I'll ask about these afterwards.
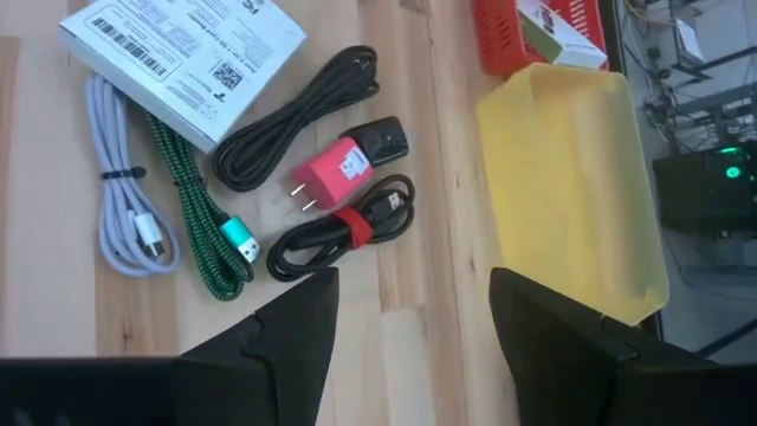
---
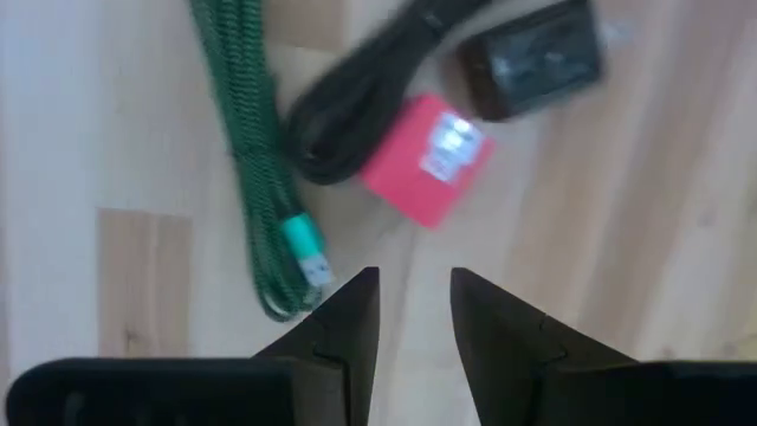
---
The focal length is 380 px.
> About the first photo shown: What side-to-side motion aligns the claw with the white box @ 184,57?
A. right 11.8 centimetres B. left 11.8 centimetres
B
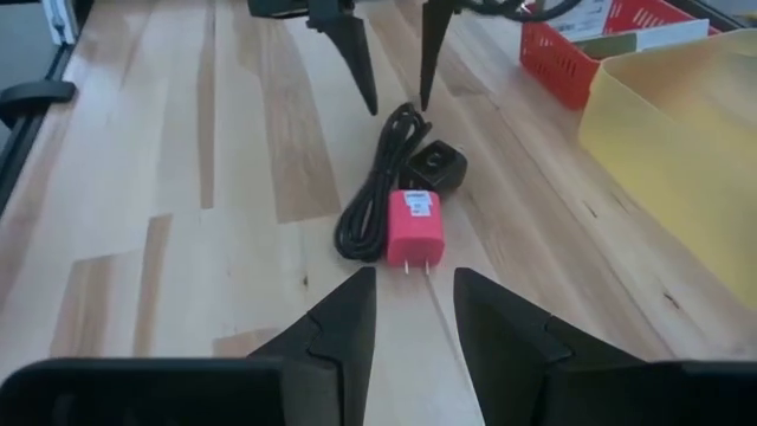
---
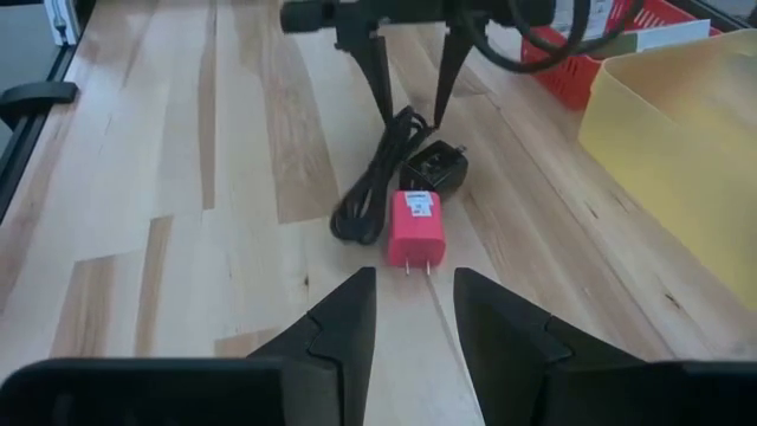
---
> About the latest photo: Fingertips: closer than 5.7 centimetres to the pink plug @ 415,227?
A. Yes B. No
B
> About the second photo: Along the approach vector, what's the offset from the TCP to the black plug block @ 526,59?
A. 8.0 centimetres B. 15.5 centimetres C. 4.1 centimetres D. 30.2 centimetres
C
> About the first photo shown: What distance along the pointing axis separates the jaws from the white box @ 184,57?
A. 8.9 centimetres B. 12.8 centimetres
B
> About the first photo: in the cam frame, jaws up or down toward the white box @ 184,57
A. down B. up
B
